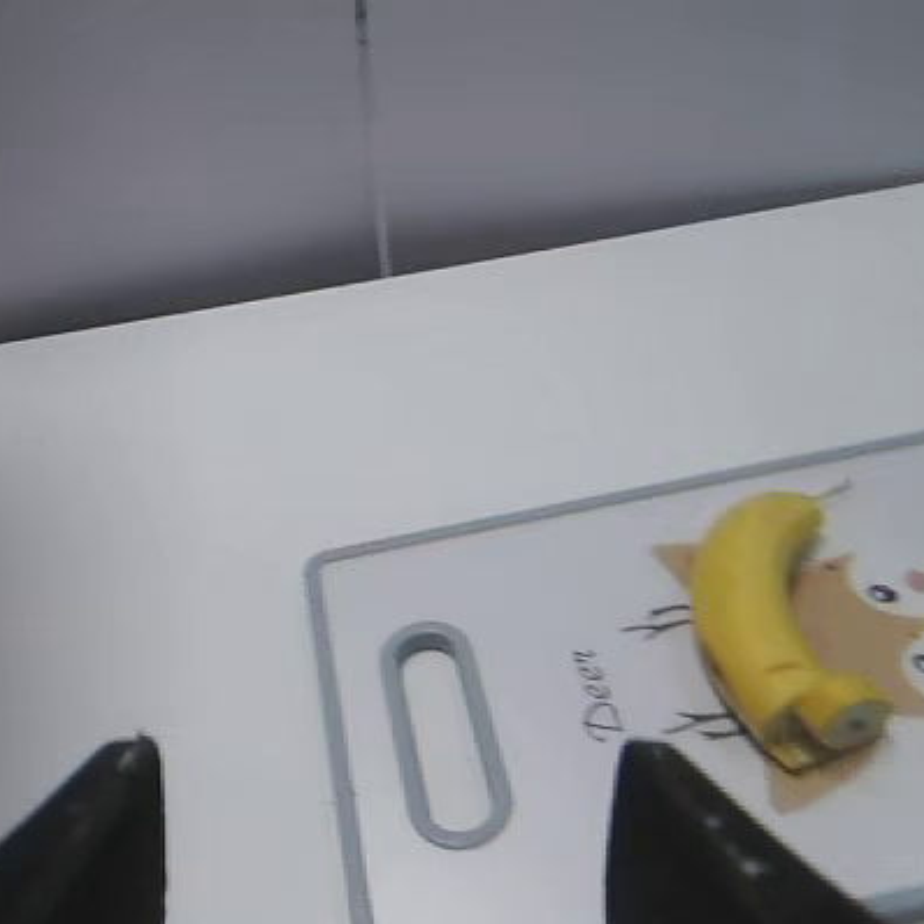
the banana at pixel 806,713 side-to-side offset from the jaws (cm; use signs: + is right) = 15.9
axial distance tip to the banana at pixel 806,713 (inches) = 10.6
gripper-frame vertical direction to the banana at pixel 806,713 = down
